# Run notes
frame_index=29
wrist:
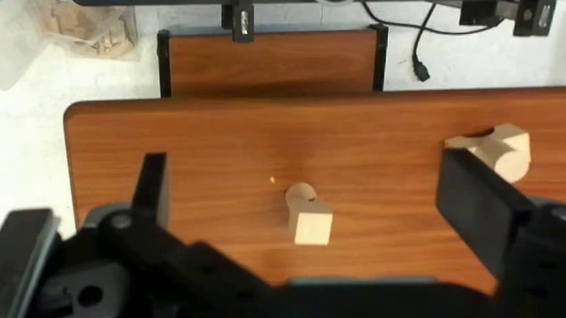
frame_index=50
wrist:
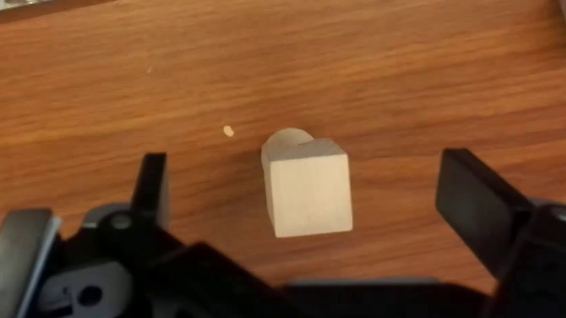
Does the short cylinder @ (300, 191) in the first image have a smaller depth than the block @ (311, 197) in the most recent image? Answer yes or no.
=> no
